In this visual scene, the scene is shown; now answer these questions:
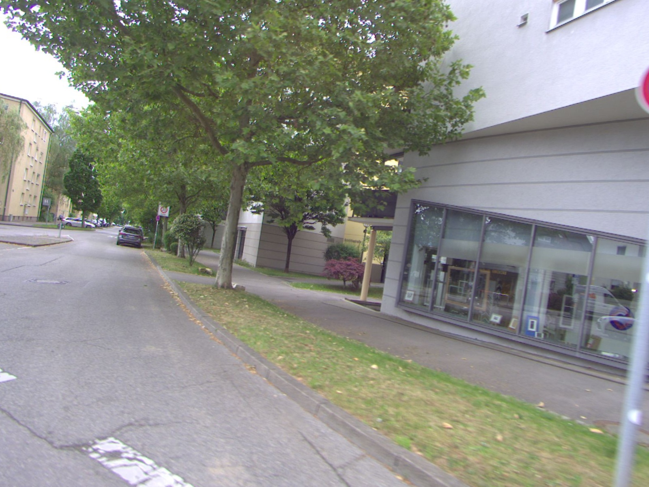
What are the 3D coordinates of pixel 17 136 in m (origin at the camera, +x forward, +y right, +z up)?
(38.37, -29.09, 9.74)

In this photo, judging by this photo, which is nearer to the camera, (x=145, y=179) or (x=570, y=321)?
(x=570, y=321)

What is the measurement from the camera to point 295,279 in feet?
76.2

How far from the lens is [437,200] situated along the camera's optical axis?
12.2 m

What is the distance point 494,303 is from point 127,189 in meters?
33.4

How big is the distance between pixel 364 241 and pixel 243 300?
1373 cm

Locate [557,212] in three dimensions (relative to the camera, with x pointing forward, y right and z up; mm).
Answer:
(9454, 5506, 706)

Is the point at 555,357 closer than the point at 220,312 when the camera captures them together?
No

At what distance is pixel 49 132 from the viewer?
58.0 m

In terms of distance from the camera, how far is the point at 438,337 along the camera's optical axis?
9955mm

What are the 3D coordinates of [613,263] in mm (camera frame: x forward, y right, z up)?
(8308, 6023, -400)

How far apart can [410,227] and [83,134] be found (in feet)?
56.3

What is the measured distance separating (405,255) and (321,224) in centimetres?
1807

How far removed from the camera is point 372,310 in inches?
550

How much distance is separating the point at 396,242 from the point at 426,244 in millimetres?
1319

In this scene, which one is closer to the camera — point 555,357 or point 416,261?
point 555,357

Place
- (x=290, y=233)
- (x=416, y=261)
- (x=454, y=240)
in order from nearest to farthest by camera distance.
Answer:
(x=454, y=240) → (x=416, y=261) → (x=290, y=233)

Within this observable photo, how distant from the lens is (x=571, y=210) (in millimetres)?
9261

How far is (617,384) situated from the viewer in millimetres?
7328

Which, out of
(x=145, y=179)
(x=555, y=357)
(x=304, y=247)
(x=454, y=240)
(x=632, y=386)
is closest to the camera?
(x=632, y=386)

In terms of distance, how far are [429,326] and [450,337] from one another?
1.45 m

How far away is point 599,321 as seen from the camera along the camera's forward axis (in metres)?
11.0

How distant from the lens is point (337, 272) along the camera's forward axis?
20.6 metres
